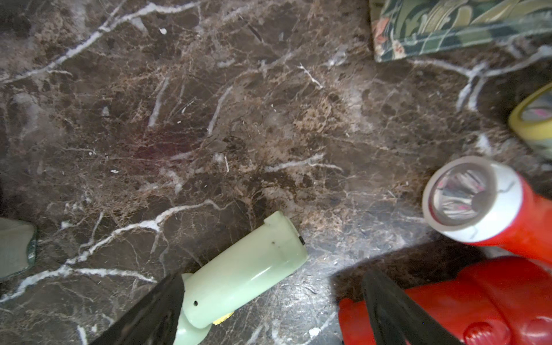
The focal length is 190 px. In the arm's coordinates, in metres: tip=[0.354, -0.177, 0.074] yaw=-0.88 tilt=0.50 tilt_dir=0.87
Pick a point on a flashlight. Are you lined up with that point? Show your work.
Flashlight: at (481, 205)
Going straight down, the gripper lands at: (277, 258)
Gap right in the picture ≈ 0.109 m
Gap up in the picture ≈ 0.033 m
Picture right, in the arm's axes = (cos(yaw), sin(yaw)) = (cos(-0.88), sin(-0.88)) = (0.637, -0.771)
Picture up, in the arm's axes = (-sin(yaw), cos(yaw)) = (0.771, 0.637)
Move = gap right * picture right + gap up * picture up = 0.109 * (0.637, -0.771) + 0.033 * (0.771, 0.637) = (0.095, -0.063) m
Target = tip + move = (0.354, -0.177) + (0.095, -0.063) = (0.449, -0.240) m
Distance to move = sqrt(0.095^2 + (-0.063)^2) = 0.114 m
Lined up (within 0.02 m)? 0.114 >= 0.02, so no
